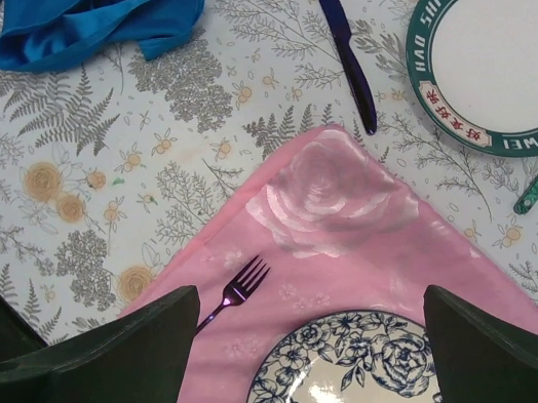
Which way should the end effector shift to line up with the napkin at (346,238), left or right?
=> With the gripper as reference, the napkin at (346,238) sits to the right.
How far off is the knife at (359,94) from the hand's fingertips in mm? A rough figure will do.
=> The gap from the gripper tips to the knife at (359,94) is around 299 millimeters.
Compute the distance along the gripper's forward axis from the finger tips to the napkin at (346,238). (in mm) A rough figure will do.
=> The napkin at (346,238) lies ahead of the gripper tips, along the gripper axis, by 167 millimeters.
